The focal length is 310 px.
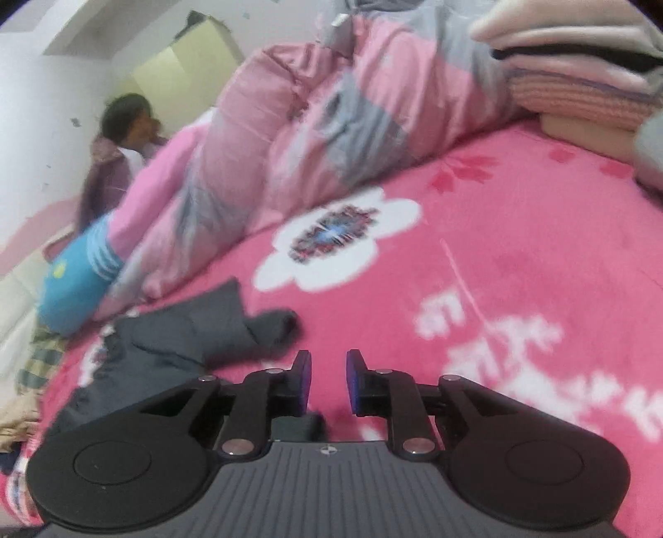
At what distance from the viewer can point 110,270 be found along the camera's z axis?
594 mm

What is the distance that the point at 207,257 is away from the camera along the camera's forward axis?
0.561 metres

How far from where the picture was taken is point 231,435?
0.060 meters

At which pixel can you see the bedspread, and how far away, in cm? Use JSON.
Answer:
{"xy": [517, 257], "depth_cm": 20.6}

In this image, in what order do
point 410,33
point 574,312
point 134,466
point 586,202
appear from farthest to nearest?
point 410,33, point 586,202, point 574,312, point 134,466

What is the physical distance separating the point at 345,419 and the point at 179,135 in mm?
728

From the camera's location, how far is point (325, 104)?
0.464m

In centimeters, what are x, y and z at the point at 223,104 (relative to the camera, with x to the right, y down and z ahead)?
(-20.2, -34.5, 49.9)

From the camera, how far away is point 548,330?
0.480ft

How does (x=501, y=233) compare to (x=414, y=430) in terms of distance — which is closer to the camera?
(x=414, y=430)

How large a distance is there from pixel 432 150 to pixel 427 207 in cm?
16.6

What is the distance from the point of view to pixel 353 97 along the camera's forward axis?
1.433ft

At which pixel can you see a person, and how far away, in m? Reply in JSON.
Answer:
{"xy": [116, 165], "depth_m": 0.857}

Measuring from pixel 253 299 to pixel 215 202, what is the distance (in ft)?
0.810

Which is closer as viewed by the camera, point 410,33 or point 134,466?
point 134,466

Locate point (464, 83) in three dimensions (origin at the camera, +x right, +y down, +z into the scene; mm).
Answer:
(217, -321, 385)

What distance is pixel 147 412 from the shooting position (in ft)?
0.211

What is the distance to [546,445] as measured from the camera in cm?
4.9

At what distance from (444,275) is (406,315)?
0.160 feet
